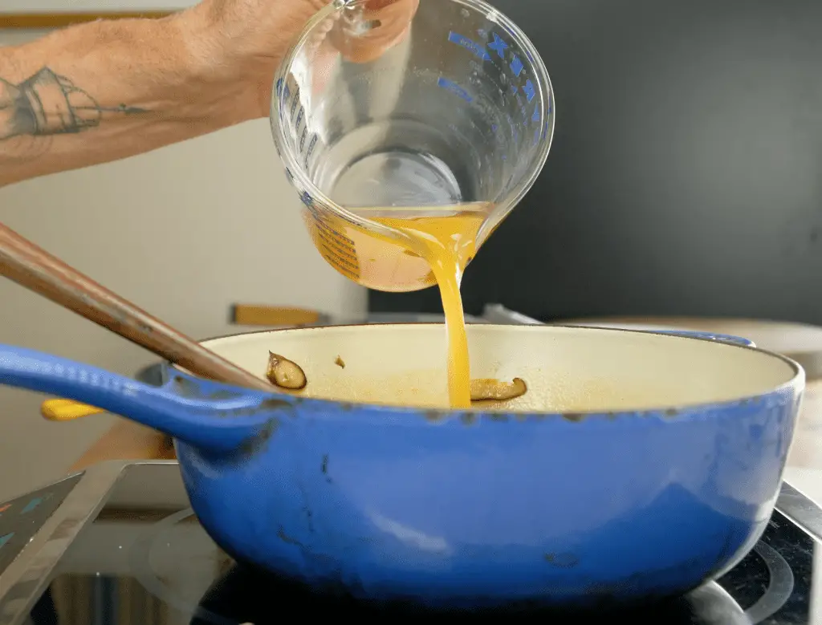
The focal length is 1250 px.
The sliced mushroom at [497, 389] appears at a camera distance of 21.9 inches.
